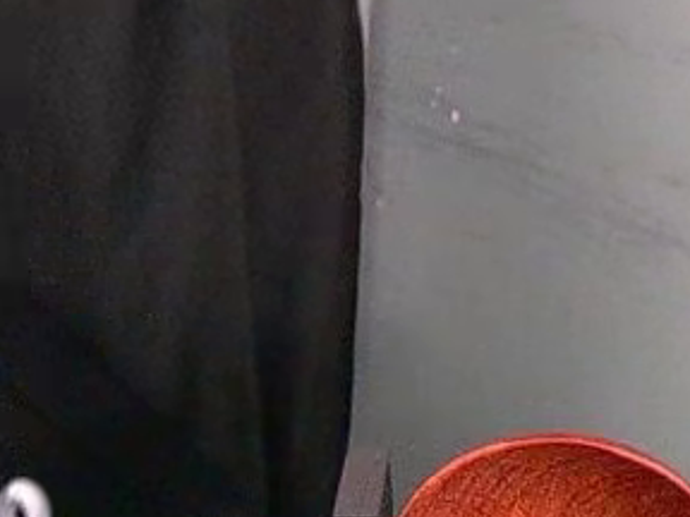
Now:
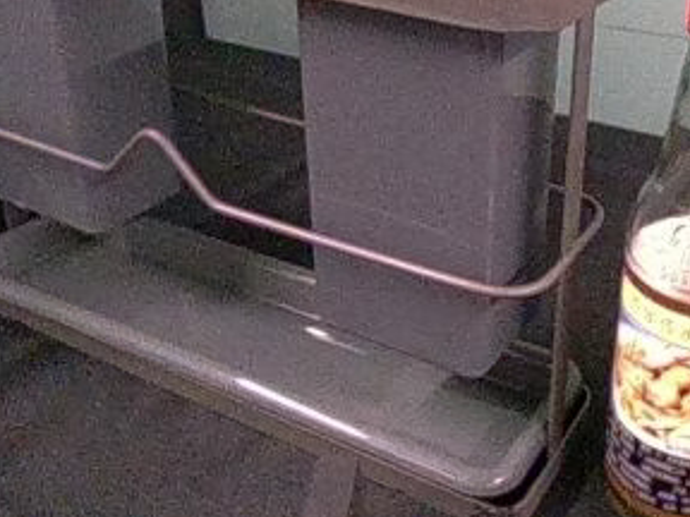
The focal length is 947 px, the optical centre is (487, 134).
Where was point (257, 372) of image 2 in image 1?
out of view
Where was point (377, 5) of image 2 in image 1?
out of view
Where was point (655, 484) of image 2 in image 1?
out of view
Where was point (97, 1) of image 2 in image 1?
out of view
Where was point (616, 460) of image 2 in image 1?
out of view
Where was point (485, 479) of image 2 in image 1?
out of view
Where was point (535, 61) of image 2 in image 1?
out of view
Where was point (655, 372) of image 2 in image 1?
out of view
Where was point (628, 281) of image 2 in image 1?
out of view
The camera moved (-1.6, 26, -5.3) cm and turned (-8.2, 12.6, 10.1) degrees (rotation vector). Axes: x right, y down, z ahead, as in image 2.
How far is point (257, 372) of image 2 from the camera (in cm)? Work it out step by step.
Match in image 1: out of view, so can't triangulate
Depth by eye ~ 31.3 cm
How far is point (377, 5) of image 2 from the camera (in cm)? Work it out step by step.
Match in image 1: out of view, so can't triangulate
Depth by eye ~ 21.7 cm
